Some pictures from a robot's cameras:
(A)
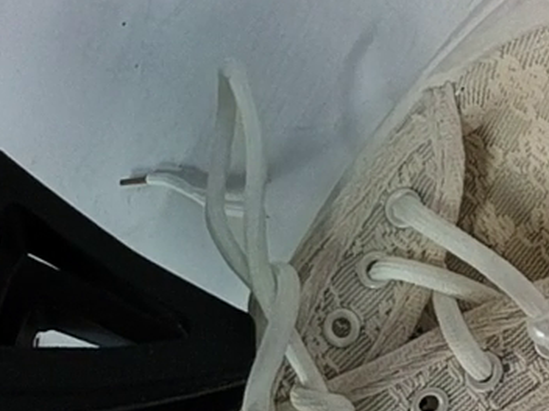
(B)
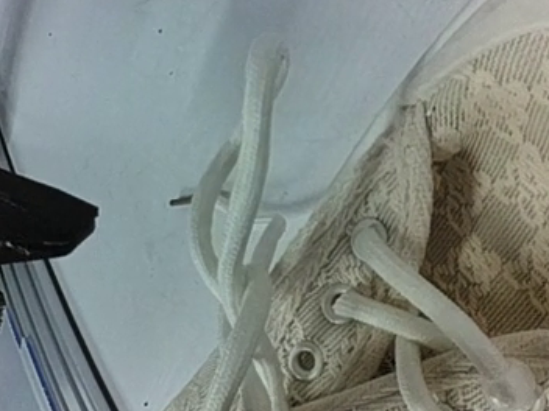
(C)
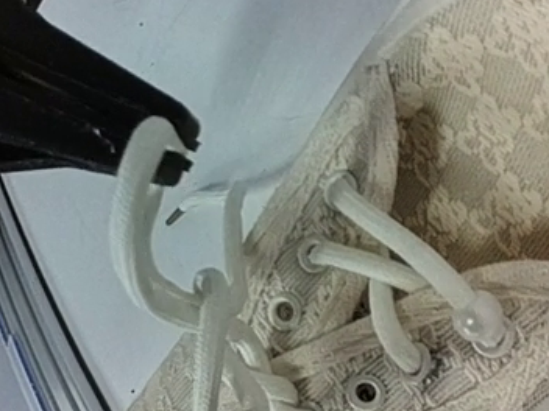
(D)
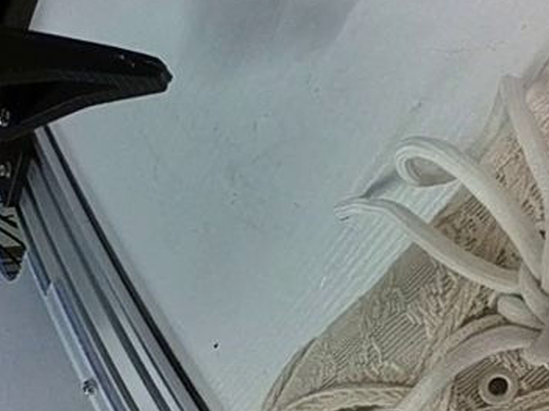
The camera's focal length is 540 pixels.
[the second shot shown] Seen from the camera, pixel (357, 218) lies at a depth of 114mm.
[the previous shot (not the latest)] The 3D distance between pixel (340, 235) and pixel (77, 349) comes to 271mm.
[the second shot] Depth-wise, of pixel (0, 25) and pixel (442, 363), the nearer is pixel (442, 363).
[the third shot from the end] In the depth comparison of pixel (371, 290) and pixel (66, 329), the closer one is pixel (371, 290).
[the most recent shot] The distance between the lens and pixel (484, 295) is 115mm.
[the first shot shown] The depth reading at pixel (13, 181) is 117mm.
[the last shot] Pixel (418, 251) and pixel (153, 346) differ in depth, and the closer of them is pixel (418, 251).
